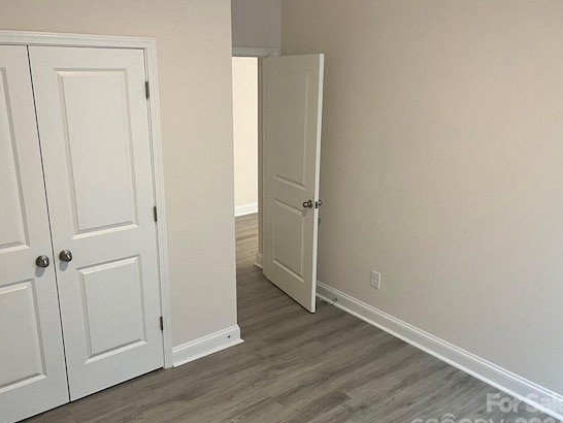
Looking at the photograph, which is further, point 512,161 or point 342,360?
point 342,360

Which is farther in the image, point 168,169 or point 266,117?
point 266,117

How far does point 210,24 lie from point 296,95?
1018 millimetres

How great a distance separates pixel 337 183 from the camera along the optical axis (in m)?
3.69

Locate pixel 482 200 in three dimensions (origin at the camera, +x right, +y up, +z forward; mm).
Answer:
(1183, 65, 2736)

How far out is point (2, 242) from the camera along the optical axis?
2.23m

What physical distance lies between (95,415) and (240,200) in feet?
14.0

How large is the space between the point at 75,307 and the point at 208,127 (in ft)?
4.30

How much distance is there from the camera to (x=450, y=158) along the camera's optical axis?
2.86m

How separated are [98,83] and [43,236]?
0.86 metres

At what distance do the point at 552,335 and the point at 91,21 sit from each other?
9.77ft

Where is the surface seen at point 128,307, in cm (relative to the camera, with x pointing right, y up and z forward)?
(-93, -59, 273)

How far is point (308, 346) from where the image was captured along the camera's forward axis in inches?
128

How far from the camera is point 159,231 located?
2735 millimetres

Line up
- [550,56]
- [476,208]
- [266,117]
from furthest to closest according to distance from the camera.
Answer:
[266,117]
[476,208]
[550,56]

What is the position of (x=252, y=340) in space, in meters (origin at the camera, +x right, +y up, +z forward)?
(-0.21, -0.94, 3.31)

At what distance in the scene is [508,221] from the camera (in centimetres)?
263

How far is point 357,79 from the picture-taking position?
337cm

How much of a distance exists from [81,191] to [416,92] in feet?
7.04

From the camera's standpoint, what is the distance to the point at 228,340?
10.6 ft

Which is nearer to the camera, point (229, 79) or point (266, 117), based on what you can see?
point (229, 79)

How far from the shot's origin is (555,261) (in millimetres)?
2483

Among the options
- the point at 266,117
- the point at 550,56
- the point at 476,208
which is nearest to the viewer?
the point at 550,56
